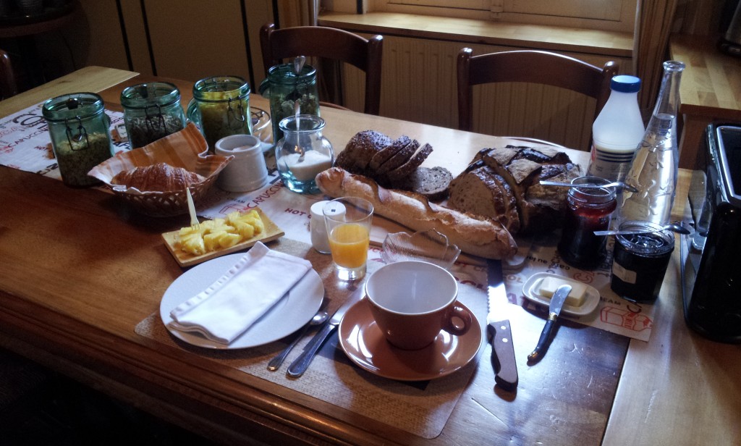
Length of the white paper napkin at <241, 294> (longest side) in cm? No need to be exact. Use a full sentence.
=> At its longest, the white paper napkin at <241, 294> measures roughly 19cm.
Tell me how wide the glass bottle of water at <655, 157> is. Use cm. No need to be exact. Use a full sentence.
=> From the image, the width of the glass bottle of water at <655, 157> is estimated at 7cm.
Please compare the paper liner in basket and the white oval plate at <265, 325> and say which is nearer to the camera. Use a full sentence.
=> Of the paper liner in basket and the white oval plate at <265, 325>, nearest the camera position is the white oval plate.
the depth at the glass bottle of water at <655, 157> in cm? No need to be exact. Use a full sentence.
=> The depth of the glass bottle of water at <655, 157> is 119cm.
